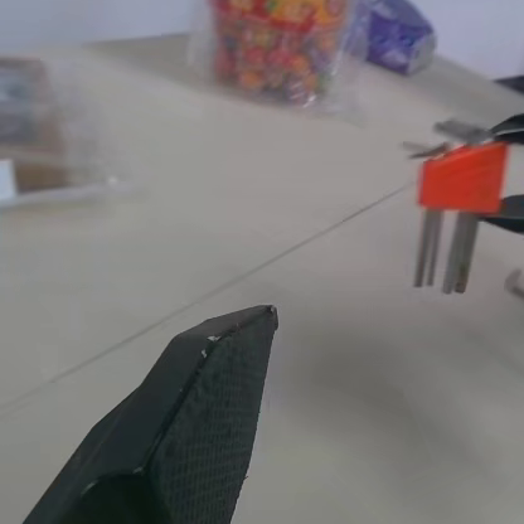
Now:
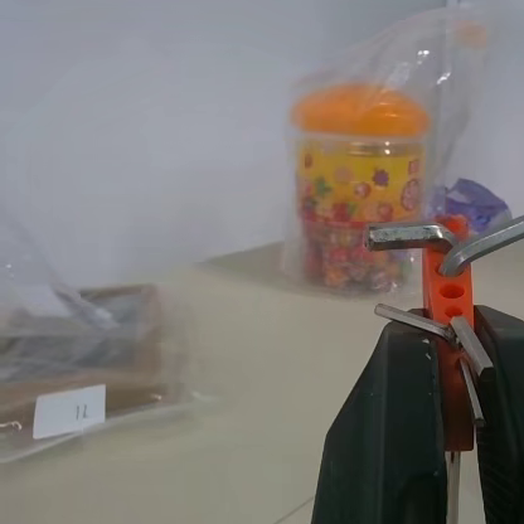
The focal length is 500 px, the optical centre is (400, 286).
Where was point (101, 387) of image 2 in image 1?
[6, 162]
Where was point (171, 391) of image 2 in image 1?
[86, 173]
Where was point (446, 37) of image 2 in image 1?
out of view
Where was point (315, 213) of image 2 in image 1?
[229, 3]
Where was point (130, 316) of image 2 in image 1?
[19, 92]
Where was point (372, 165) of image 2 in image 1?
out of view
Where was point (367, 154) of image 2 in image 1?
out of view
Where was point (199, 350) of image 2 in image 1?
[106, 139]
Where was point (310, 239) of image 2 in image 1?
[223, 33]
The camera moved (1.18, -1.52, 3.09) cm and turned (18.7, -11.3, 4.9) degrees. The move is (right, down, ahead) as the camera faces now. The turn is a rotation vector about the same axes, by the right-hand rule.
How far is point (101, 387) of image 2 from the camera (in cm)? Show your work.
Same point in image 1: (6, 162)
Lens distortion: too large to triangulate
Depth ≈ 30.9 cm
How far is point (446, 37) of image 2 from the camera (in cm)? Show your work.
Same point in image 1: out of view, so can't triangulate
Depth ≈ 48.2 cm
